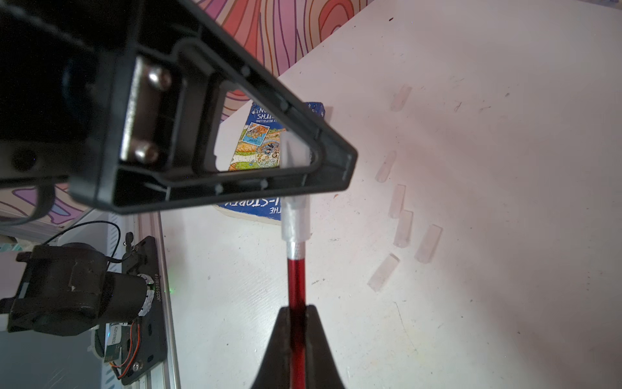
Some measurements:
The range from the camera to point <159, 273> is 0.365 meters.
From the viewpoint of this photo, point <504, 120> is 0.269 meters away.
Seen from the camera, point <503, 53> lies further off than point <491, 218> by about 0.077 meters.
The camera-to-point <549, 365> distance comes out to 0.176 meters.
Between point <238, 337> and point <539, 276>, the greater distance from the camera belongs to point <238, 337>.
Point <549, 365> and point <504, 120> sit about 0.239 meters from each other.
